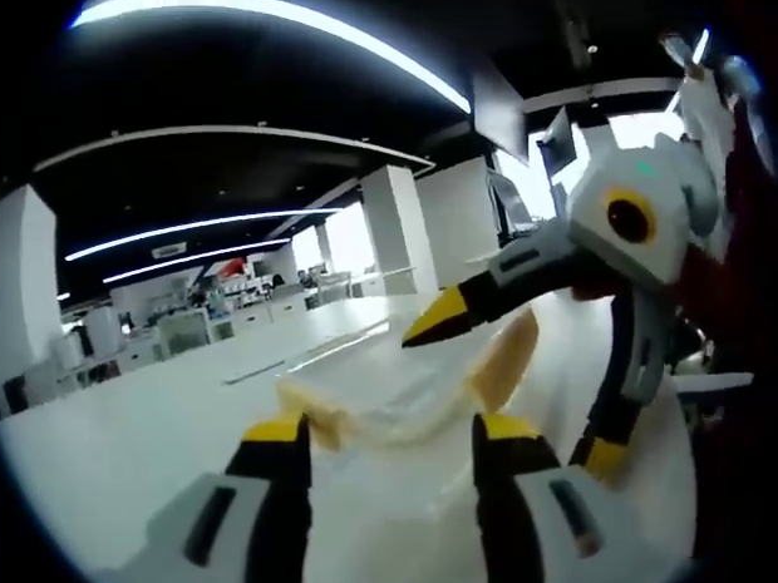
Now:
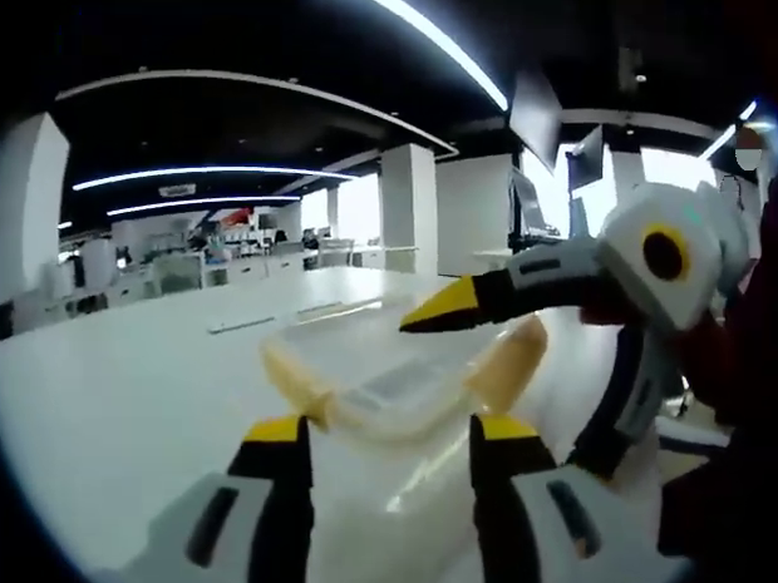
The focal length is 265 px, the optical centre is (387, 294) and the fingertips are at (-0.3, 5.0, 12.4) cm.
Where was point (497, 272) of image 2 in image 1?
[480, 275]
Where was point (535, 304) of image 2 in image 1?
[523, 295]
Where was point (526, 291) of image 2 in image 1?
[510, 286]
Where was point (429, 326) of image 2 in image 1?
[428, 338]
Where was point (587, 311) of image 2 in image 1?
[577, 289]
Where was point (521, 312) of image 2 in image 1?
[512, 306]
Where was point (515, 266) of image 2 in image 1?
[496, 265]
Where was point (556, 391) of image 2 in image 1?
[569, 368]
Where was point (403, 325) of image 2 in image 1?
[404, 342]
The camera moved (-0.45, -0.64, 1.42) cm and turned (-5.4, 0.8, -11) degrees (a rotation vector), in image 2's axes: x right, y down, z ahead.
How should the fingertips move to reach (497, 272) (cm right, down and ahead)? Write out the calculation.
In image 1: (480, 275)
Lens distortion: too large to triangulate
Estimated depth: about 14.2 cm
Right of the camera: about 6.3 cm
Down from the camera: about -1.2 cm
From the fingertips = (right, down, depth) - fingertips = (6.3, -1.2, 14.2) - (-0.3, 5.0, 12.4) = (6.6, -6.2, 1.8) cm
Between the fingers? no
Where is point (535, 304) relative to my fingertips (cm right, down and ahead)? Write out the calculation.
In image 1: (523, 295)
Lens distortion: too large to triangulate
Estimated depth: about 13.3 cm
Right of the camera: about 8.4 cm
Down from the camera: about 0.6 cm
From the fingertips = (right, down, depth) - fingertips = (8.4, 0.6, 13.3) - (-0.3, 5.0, 12.4) = (8.7, -4.4, 0.9) cm
Between the fingers? no
